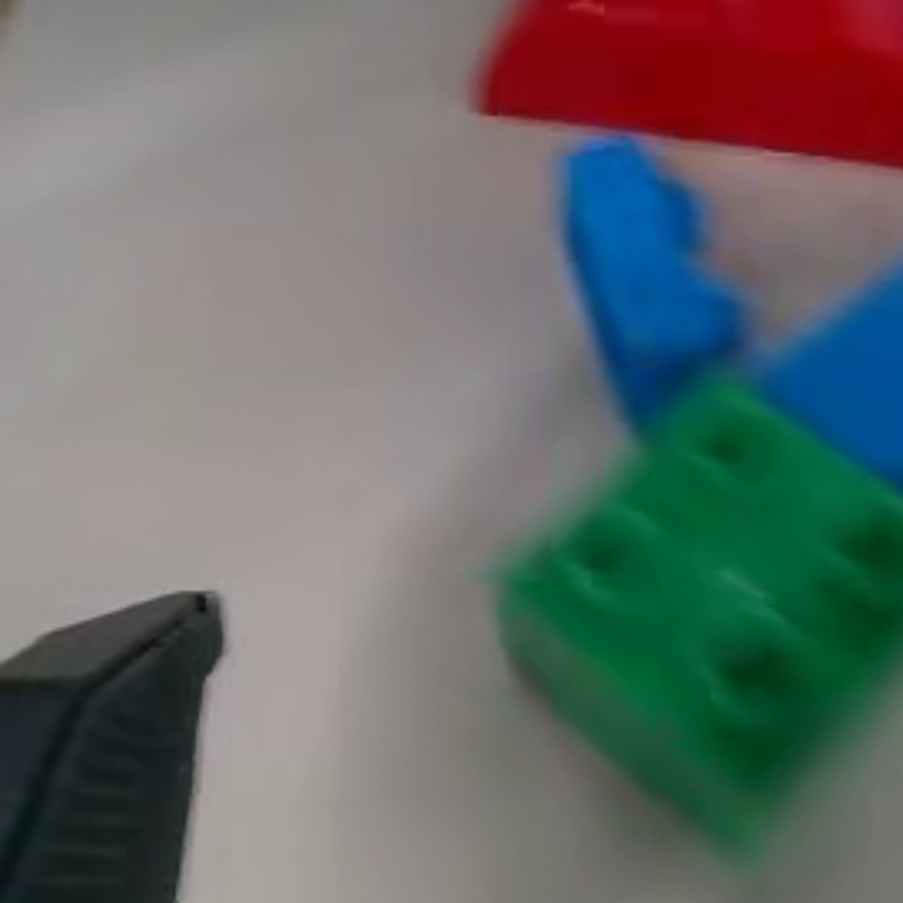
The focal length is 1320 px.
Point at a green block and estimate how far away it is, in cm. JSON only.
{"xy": [732, 595], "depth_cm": 11.8}
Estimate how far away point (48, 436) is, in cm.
15.3
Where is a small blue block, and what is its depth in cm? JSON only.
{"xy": [665, 327], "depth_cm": 14.0}
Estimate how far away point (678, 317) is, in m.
0.140
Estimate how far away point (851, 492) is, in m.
0.122
